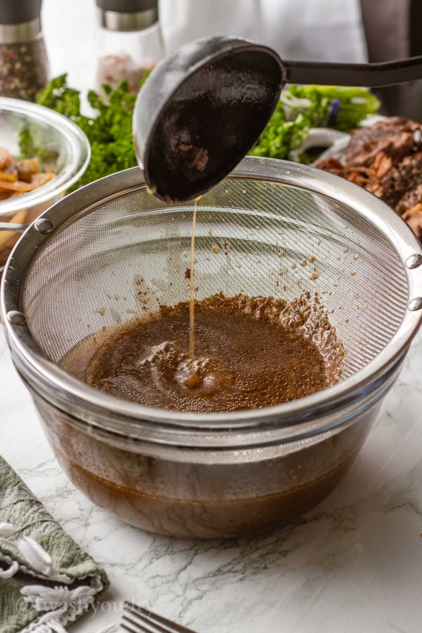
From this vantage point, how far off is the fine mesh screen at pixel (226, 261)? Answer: 62.6 cm
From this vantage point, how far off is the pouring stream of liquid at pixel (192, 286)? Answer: 57.7 cm
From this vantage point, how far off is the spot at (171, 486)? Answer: 46.0 cm
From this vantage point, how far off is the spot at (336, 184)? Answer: 56.1 cm
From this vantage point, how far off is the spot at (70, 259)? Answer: 56.6 cm
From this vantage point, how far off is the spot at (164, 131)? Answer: 47.9 cm
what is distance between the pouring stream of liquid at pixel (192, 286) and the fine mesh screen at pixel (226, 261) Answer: 5.6 cm
